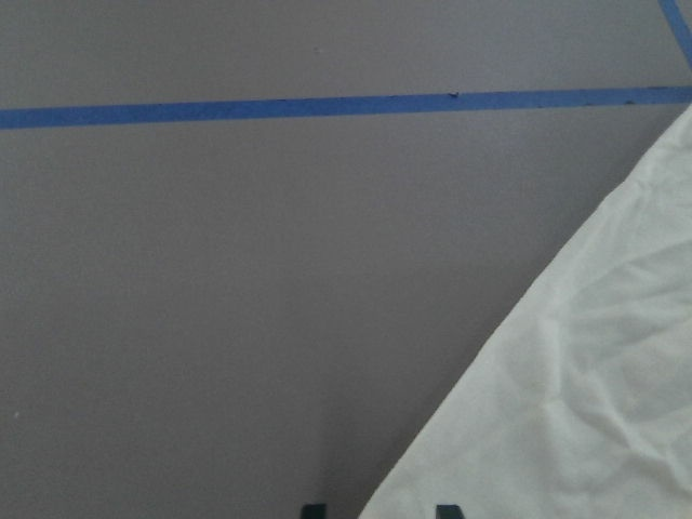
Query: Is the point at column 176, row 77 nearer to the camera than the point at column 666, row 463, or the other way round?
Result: point at column 666, row 463
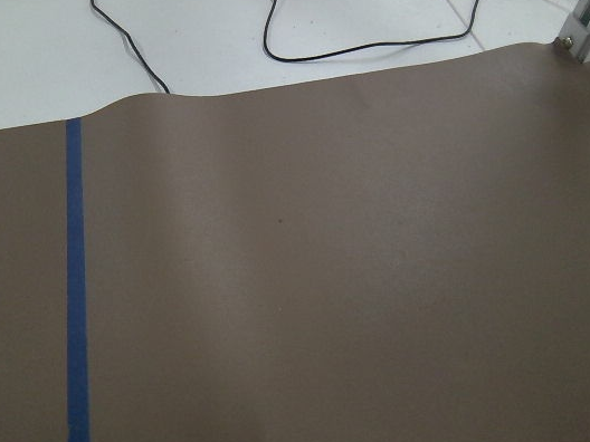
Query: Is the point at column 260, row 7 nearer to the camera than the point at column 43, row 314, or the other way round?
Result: point at column 43, row 314
